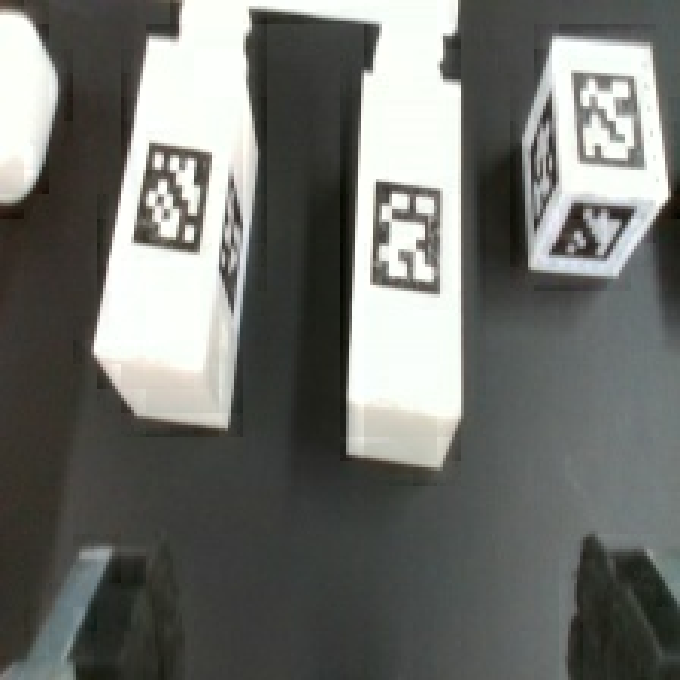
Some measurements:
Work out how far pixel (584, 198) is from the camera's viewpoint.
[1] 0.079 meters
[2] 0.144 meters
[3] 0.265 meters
2
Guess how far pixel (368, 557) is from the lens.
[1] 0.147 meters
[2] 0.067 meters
1
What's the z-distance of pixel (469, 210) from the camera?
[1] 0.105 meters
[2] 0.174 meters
2
